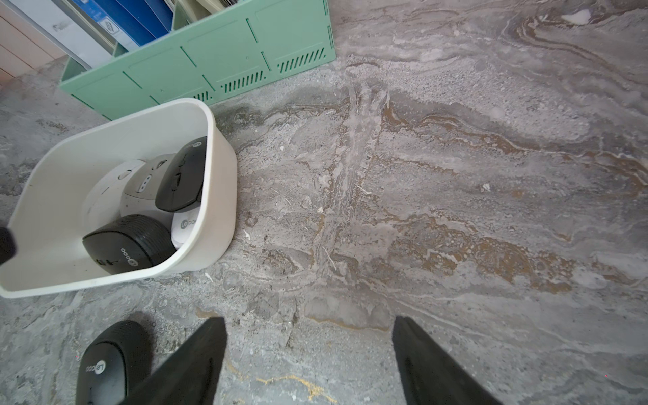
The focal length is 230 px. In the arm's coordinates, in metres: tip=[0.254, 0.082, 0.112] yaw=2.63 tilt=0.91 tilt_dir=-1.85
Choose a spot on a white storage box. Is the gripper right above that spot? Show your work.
White storage box: pixel (50, 266)
Going straight down, the gripper lands at: (347, 317)
Offset right in the image ≈ -0.314 m
Offset up in the image ≈ 0.043 m
Image right, in the arm's axes = (cos(yaw), sin(yaw)) = (cos(2.63), sin(2.63)) = (-0.872, 0.490)
Image up, in the arm's axes = (-sin(yaw), cos(yaw)) = (-0.490, -0.872)
Move = offset right × image right + offset up × image up = -0.314 × (-0.872, 0.490) + 0.043 × (-0.490, -0.872) = (0.253, -0.191) m
Goal = tip + move = (0.254, 0.082) + (0.253, -0.191) = (0.507, -0.109) m
Distance to move = √(0.253² + (-0.191)²) = 0.317 m
Lined up (within 0.02 m)? 0.317 ≥ 0.02, so no
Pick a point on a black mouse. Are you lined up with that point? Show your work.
Black mouse: pixel (179, 196)
Going straight down, the gripper lands at: (347, 317)
Offset right in the image ≈ -0.143 m
Offset up in the image ≈ 0.095 m
Image right, in the arm's axes = (cos(yaw), sin(yaw)) = (cos(2.63), sin(2.63)) = (-0.872, 0.490)
Image up, in the arm's axes = (-sin(yaw), cos(yaw)) = (-0.490, -0.872)
Move = offset right × image right + offset up × image up = -0.143 × (-0.872, 0.490) + 0.095 × (-0.490, -0.872) = (0.078, -0.153) m
Goal = tip + move = (0.254, 0.082) + (0.078, -0.153) = (0.332, -0.071) m
Distance to move = √(0.078² + (-0.153)²) = 0.172 m
Lined up (within 0.02 m)? 0.172 ≥ 0.02, so no
